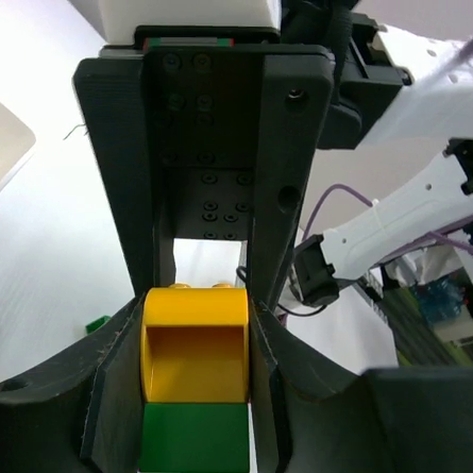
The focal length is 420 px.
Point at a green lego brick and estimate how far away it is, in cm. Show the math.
Position in the image: (195, 443)
Edge pixels: (141, 443), (248, 443)
Size in pixels = 248 - 141 = 107 px
Real size ≈ 3.1 cm
Depth = focal length · real size / size in pixels = 420 · 3.1 / 107 = 12.2 cm
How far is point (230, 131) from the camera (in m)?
0.16
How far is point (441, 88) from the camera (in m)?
0.26
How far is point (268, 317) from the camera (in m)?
0.12
